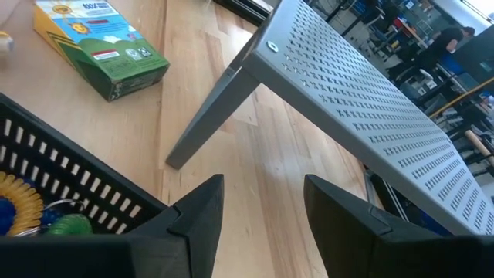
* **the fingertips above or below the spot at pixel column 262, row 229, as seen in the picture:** above
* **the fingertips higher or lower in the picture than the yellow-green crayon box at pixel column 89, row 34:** lower
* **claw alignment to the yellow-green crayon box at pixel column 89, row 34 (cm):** 15 to the left, 7 up
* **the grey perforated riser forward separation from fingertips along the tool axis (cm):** 10
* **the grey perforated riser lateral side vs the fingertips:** right
